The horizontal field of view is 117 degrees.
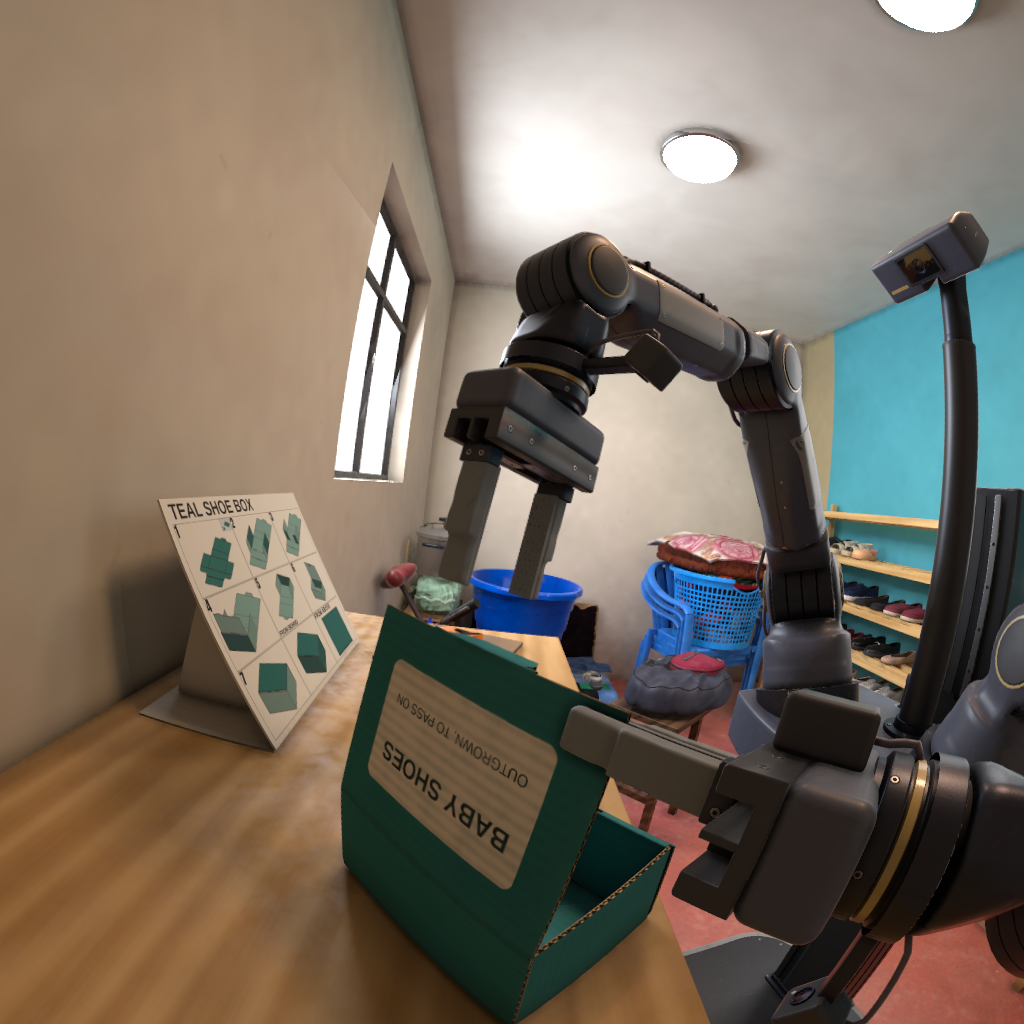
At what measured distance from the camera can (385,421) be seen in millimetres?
2250

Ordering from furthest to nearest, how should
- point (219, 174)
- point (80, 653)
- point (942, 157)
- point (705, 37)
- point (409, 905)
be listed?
point (942, 157) → point (705, 37) → point (219, 174) → point (80, 653) → point (409, 905)

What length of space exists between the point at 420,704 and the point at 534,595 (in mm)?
110

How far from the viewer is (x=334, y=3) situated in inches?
23.12

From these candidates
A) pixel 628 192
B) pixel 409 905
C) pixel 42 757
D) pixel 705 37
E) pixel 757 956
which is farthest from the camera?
pixel 628 192

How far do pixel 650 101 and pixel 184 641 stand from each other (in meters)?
1.893

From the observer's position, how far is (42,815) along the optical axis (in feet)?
0.774

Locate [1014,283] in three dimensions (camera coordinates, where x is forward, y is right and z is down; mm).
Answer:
(1213, 2168, -986)

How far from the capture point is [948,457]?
1.549 ft

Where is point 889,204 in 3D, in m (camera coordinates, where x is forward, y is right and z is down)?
(1.325, 1.500, -1.222)

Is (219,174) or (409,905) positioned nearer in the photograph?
(409,905)

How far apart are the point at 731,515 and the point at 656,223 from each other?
1.961m

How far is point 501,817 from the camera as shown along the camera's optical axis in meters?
0.224

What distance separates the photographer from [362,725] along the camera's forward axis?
32.1 centimetres

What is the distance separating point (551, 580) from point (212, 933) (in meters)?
2.689

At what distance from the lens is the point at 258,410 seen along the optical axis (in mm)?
817

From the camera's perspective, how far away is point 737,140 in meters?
1.296

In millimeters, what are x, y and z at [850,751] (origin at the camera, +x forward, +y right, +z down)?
(125, 110, 78)

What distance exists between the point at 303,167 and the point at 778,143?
154.8 cm

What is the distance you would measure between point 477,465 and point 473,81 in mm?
1654

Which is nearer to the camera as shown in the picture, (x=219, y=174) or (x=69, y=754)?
(x=69, y=754)

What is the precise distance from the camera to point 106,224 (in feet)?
1.136

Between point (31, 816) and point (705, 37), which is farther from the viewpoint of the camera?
point (705, 37)
